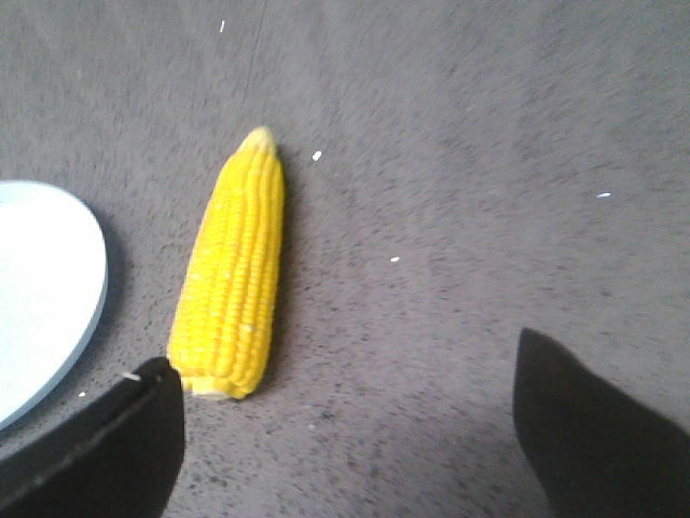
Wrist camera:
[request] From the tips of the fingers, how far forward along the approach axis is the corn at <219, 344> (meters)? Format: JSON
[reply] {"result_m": 0.128}
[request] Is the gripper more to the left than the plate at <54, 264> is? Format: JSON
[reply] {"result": false}
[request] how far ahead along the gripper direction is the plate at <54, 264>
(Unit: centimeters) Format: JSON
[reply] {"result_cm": 22.2}
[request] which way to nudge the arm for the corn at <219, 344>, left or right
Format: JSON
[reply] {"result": "left"}
